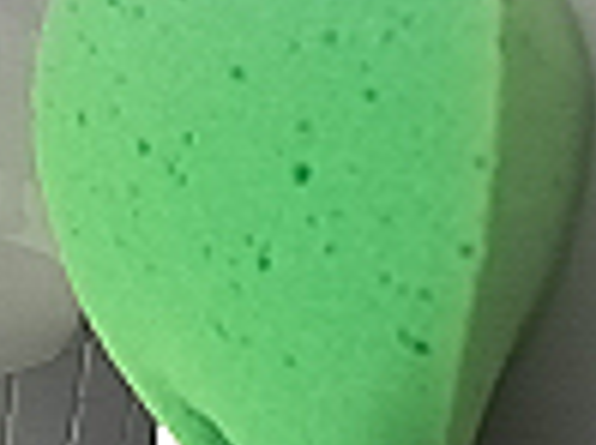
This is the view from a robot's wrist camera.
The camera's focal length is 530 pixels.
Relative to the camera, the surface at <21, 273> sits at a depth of 28.0 cm.
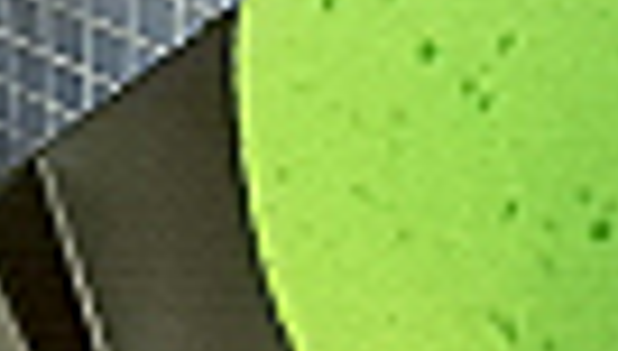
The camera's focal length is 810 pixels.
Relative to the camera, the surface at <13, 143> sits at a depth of 91.1 cm.
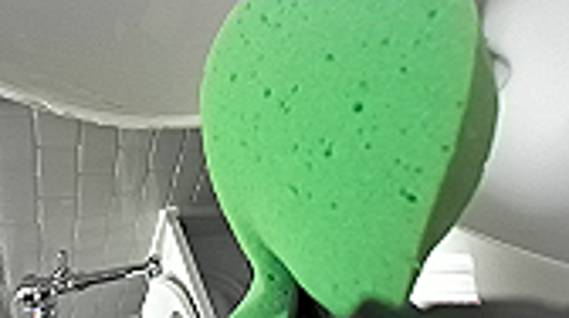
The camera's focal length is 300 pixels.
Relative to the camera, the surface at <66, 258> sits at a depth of 78.3 cm.
